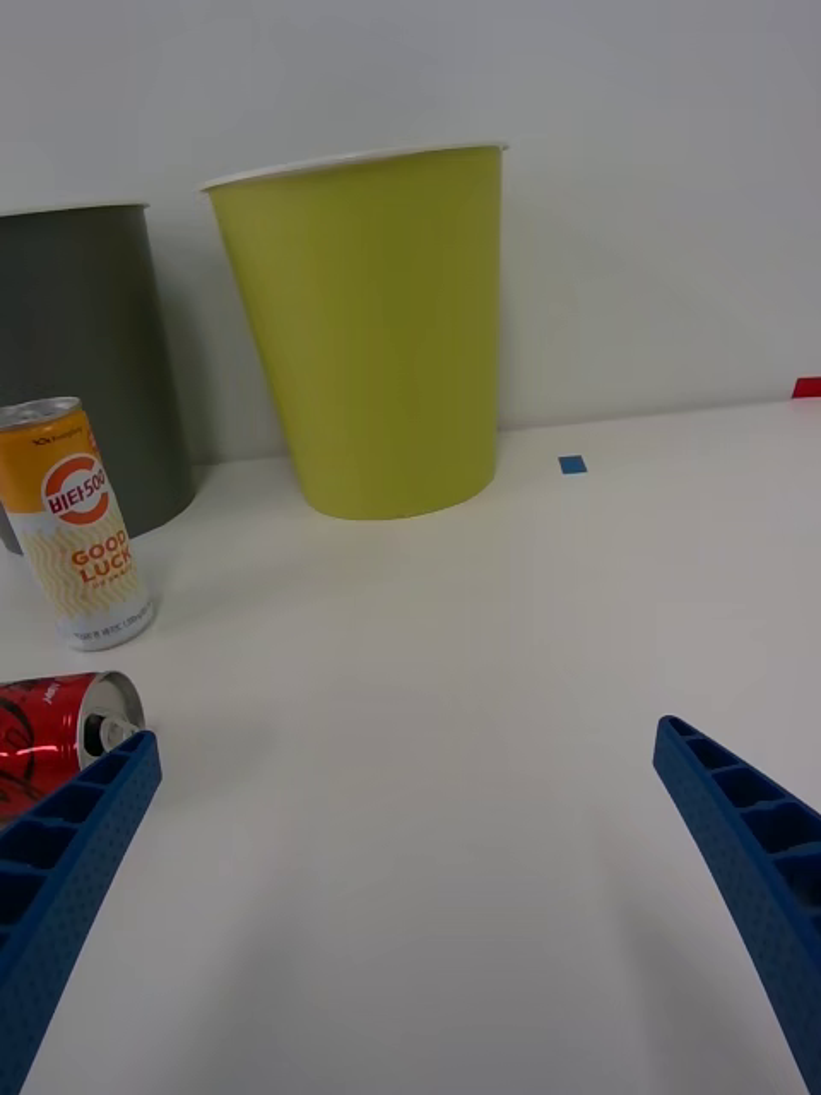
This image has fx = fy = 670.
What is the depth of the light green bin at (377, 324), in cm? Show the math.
Actual span ≈ 22.9 cm
Edge pixels: (351, 156), (396, 517)
Span in the image = √((396 - 351)² + (517 - 156)²) = 364 px
Depth = focal length · actual span / span in the image = 670 · 22.9 / 364 = 42.2 cm
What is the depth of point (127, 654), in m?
0.373
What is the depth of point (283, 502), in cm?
54.7
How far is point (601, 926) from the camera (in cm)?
20.3
